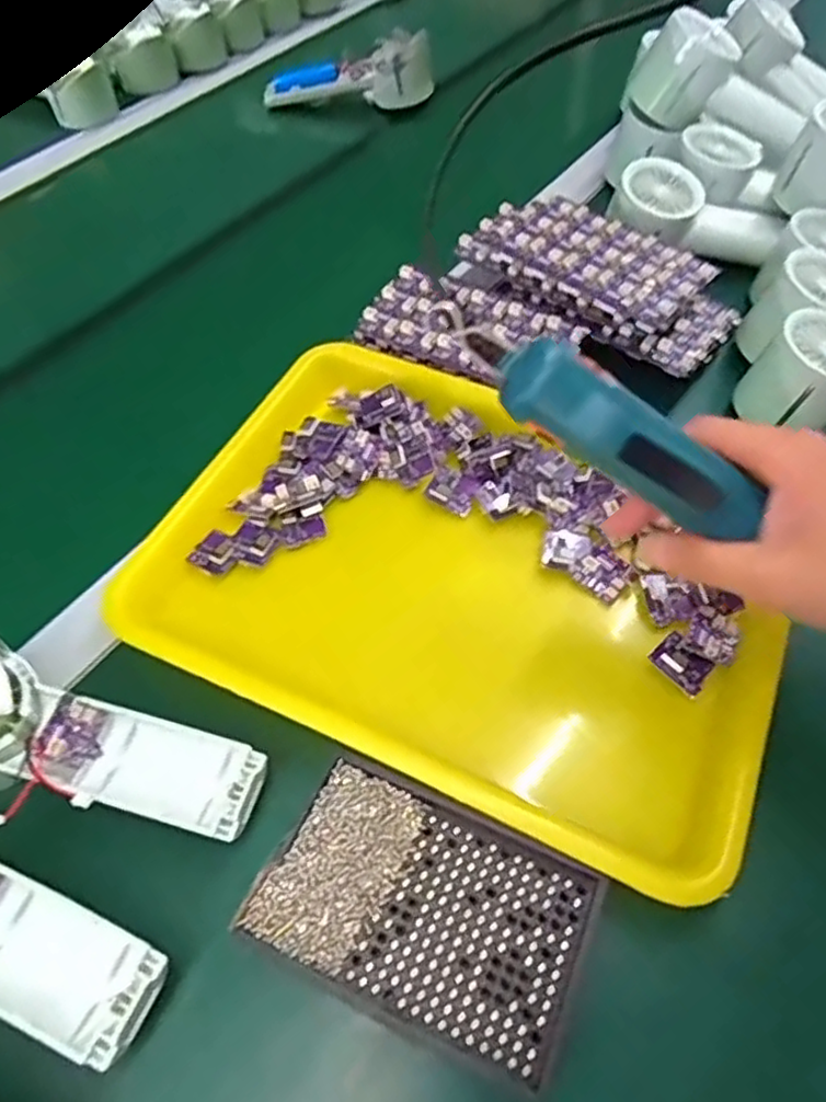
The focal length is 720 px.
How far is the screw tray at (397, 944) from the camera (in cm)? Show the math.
Edges: (260, 872), (565, 1020)
True size ≈ 14.6 cm
Size in pixels = √((565 − 260)² + (1020 − 872)²) = 339 px
Distance = focal length × true size / size in pixels = 720 × 14.6 / 339 = 31.0 cm
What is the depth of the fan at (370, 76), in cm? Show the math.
Edges: (264, 89), (431, 65)
True size ≈ 17.3 cm
Size in pixels = √((431 − 264)² + (89 − 65)²) = 169 px
Distance = focal length × true size / size in pixels = 720 × 17.3 / 169 = 73.7 cm
